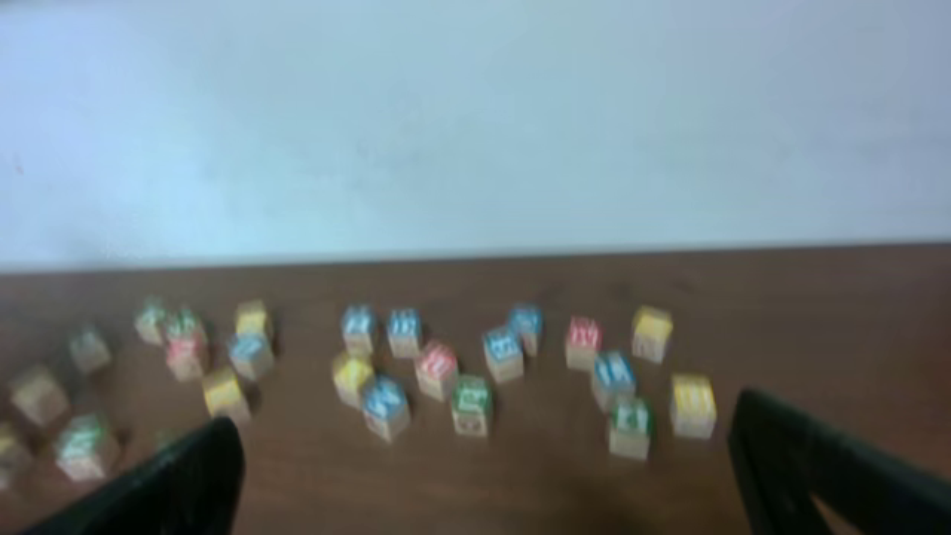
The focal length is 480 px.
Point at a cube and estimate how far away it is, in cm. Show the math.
Position in the image: (691, 401)
Edges: (672, 406), (715, 406)
Span in pixels = 715 - 672 = 43 px
Real span ≈ 3.3 cm
Depth = focal length × real span / span in pixels = 480 × 3.3 / 43 = 36.8 cm
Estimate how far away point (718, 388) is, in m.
0.442
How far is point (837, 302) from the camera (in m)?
0.522
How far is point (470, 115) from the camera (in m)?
0.561
